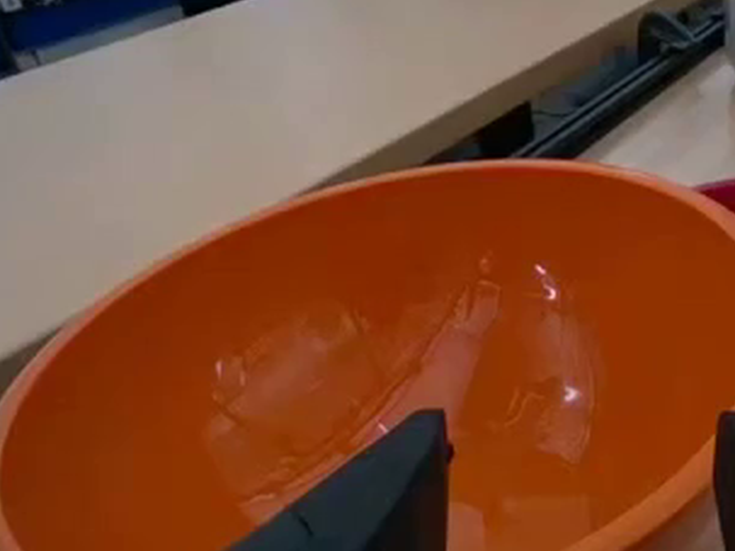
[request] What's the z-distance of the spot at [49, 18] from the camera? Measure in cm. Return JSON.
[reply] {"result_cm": 401.9}
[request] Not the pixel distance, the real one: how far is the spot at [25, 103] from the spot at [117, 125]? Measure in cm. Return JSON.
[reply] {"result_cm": 21.3}
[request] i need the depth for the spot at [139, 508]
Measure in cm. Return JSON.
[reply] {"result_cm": 24.6}
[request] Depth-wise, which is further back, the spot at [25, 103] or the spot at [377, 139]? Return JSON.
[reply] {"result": "spot at [25, 103]"}
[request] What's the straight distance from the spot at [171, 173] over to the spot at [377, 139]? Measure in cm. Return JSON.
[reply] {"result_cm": 14.5}
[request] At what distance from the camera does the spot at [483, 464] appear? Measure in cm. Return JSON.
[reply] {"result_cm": 28.7}
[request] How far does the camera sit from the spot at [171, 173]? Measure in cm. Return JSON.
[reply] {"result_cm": 58.3}
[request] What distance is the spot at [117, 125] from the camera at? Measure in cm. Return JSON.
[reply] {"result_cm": 73.9}
